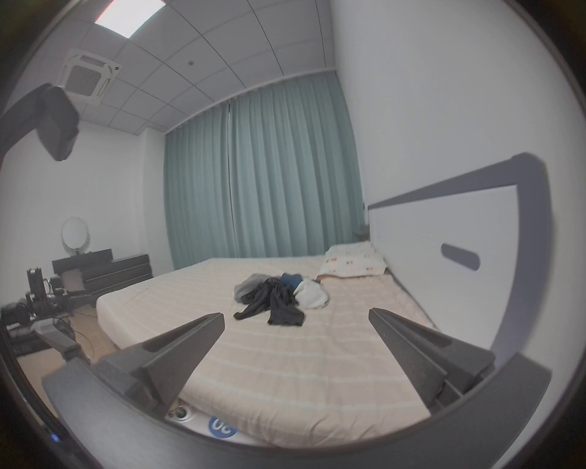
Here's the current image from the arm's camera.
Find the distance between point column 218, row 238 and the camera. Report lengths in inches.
About 88.3in.
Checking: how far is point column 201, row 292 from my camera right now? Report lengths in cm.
About 90.1cm.
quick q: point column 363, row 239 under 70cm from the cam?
No.
